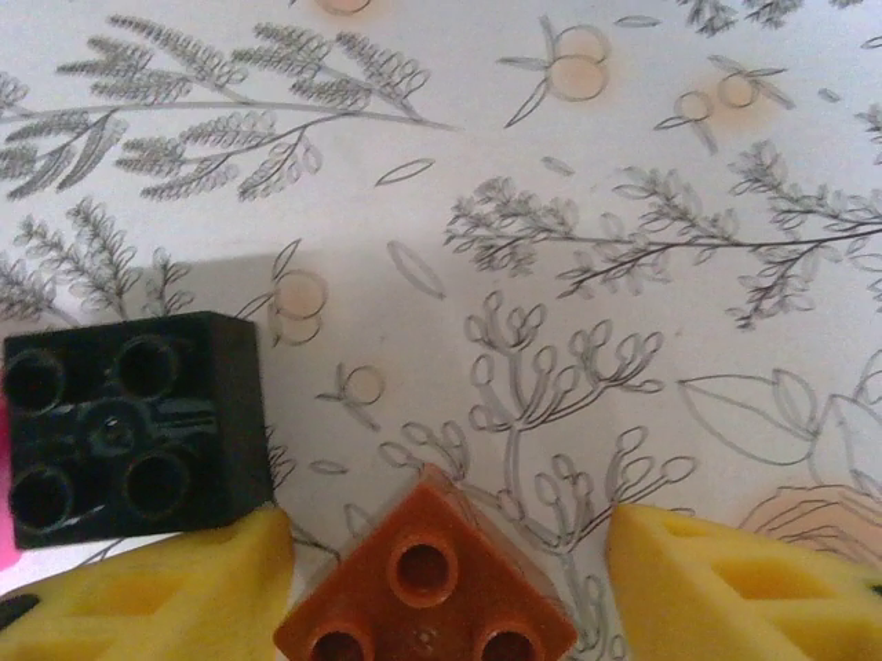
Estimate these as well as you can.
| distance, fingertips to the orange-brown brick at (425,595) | 1.9 cm |
